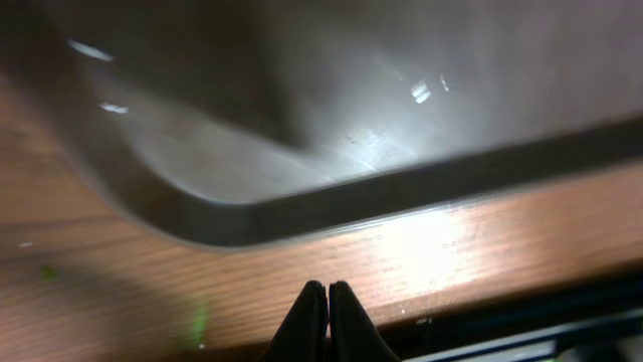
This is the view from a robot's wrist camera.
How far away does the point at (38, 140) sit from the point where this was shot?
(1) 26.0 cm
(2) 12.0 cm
(2)
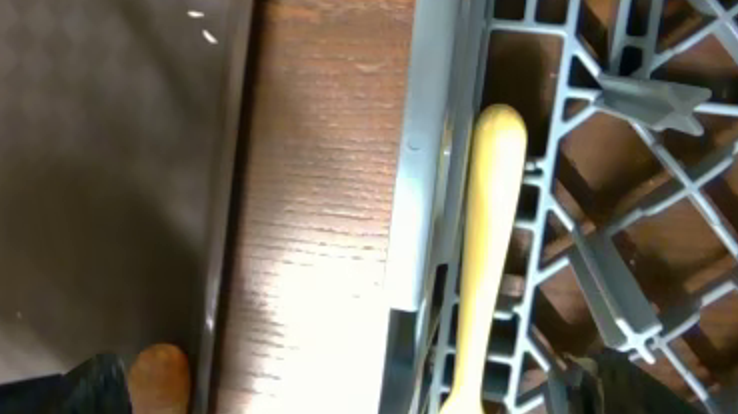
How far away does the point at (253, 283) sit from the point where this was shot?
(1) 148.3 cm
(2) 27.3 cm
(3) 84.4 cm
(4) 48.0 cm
(2)
